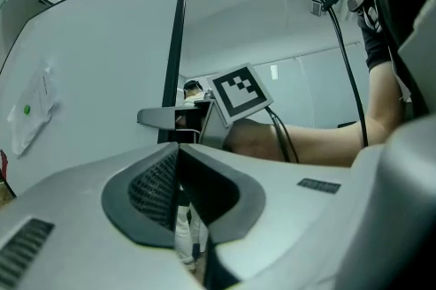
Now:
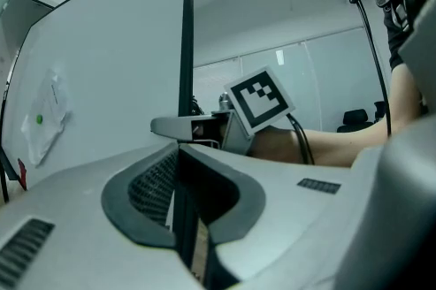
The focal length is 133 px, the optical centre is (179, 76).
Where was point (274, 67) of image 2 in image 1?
[269, 81]
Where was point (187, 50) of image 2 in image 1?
moved
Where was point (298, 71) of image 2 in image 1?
[293, 85]
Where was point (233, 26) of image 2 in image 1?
[230, 40]
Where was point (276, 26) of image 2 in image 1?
[272, 42]
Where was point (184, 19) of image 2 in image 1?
moved
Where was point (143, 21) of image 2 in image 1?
[161, 21]
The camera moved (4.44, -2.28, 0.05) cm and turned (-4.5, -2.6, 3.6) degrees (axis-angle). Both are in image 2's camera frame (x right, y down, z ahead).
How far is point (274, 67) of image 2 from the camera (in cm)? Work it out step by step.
Match in image 1: (269, 81)
Lens distortion: too large to triangulate
Estimated depth ~ 183.6 cm
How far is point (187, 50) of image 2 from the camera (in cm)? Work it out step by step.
Match in image 1: it moved, so can't triangulate
Estimated depth ~ 23.5 cm
